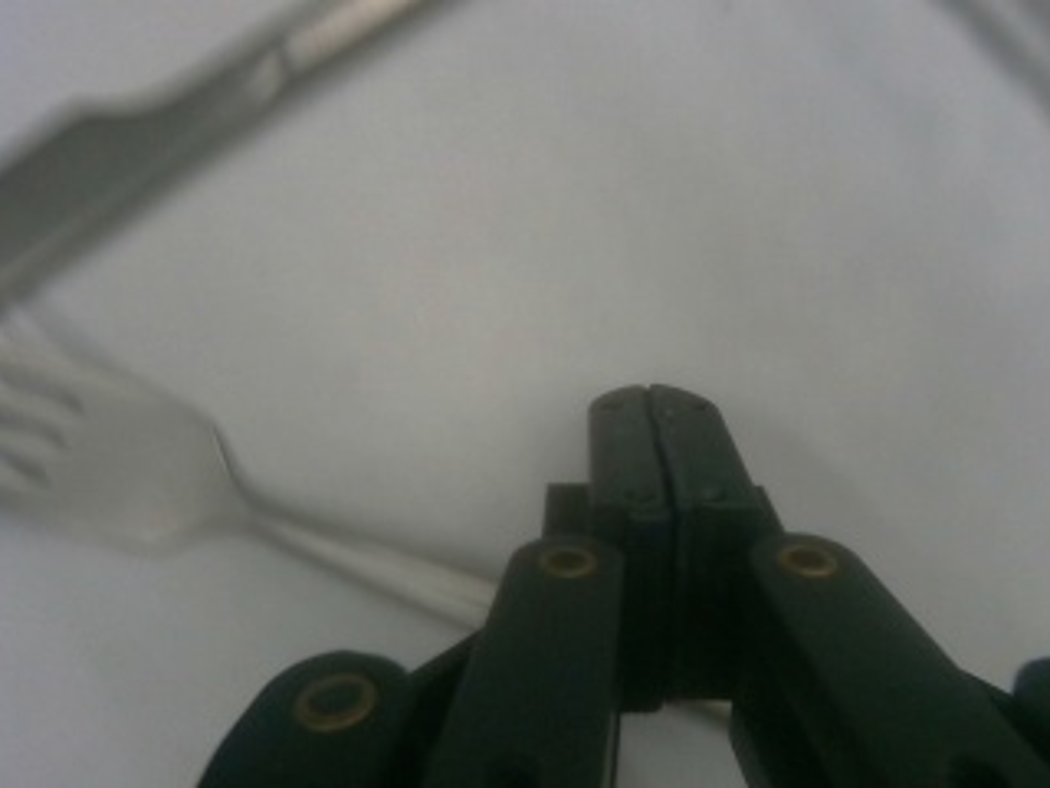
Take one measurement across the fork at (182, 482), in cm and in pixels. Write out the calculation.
True size ~ 2.1 cm
Edge pixels: (165, 543), (202, 413)
Apparent size = sqrt((202 - 165)**2 + (543 - 413)**2) = 135 px
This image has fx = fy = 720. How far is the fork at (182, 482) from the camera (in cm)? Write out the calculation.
Distance = focal length * true size / apparent size = 720 * 2.1 / 135 = 11.2 cm
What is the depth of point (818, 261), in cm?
12.6
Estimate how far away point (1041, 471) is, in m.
0.120
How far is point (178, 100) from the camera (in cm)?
12.6
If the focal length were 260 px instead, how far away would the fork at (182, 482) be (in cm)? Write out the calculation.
Distance = focal length * true size / apparent size = 260 * 2.1 / 135 = 4.0 cm
